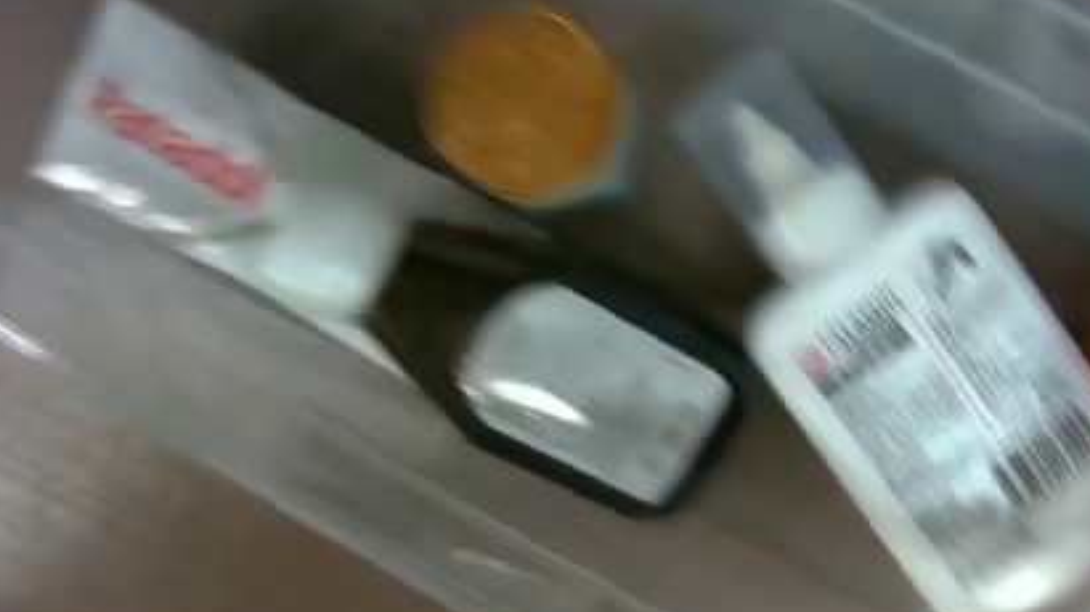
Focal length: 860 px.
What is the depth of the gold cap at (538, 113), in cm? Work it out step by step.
True size ≈ 3.9 cm
Edges: (470, 182), (601, 51)
Size in pixels = √((601 − 470)² + (182 − 51)²) = 185 px
Depth = focal length × true size / size in pixels = 860 × 3.9 / 185 = 18.1 cm
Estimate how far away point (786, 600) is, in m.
0.24
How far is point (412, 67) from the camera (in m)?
0.24
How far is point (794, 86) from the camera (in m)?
0.20
